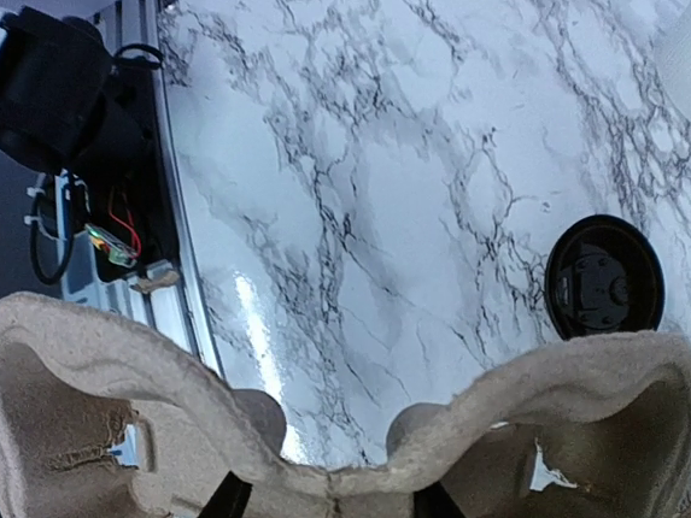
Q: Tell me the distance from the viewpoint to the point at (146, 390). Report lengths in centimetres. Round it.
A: 7 cm.
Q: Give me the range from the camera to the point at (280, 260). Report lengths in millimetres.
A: 267 mm.
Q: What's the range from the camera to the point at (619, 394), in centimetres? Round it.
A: 7 cm.
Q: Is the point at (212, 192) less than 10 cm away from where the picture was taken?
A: No.
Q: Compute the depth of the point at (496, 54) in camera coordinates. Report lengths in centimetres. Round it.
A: 28 cm.
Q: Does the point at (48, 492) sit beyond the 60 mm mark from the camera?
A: Yes.
